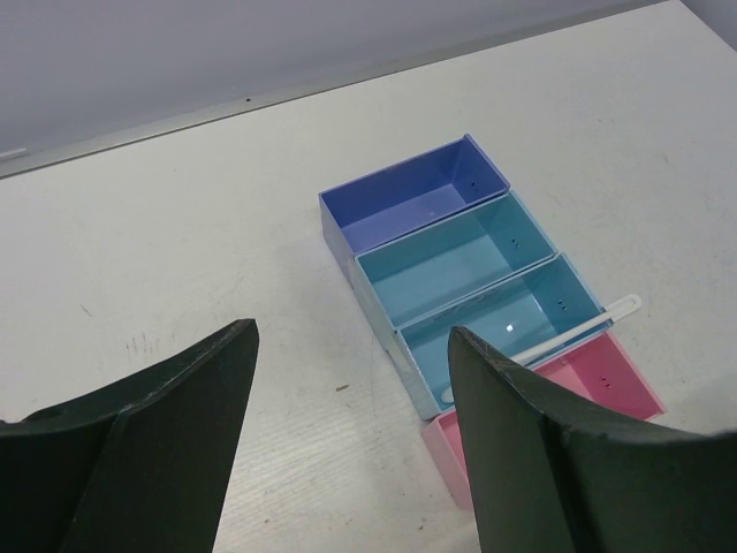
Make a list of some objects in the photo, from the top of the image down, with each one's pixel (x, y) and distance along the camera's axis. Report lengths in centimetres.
1. dark blue plastic bin: [363, 214], 48.0 cm
2. light blue plastic bin: [407, 279], 45.8 cm
3. white plastic stick: [629, 304], 36.4 cm
4. light blue plastic bin: [533, 307], 45.2 cm
5. pink plastic bin: [599, 370], 39.4 cm

